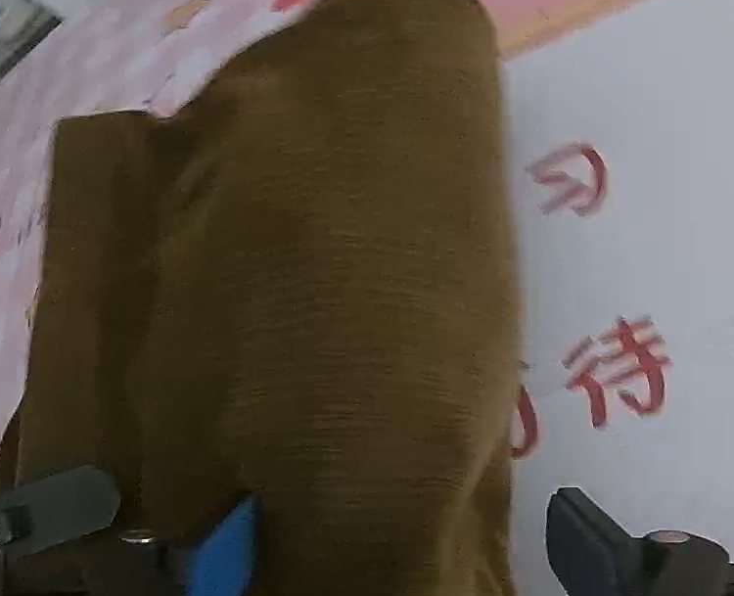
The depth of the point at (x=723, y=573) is 78 mm.
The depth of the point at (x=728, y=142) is 195 mm.
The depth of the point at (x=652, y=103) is 215 mm.
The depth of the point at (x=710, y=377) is 170 mm.
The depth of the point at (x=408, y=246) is 161 mm.
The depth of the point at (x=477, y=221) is 167 mm.
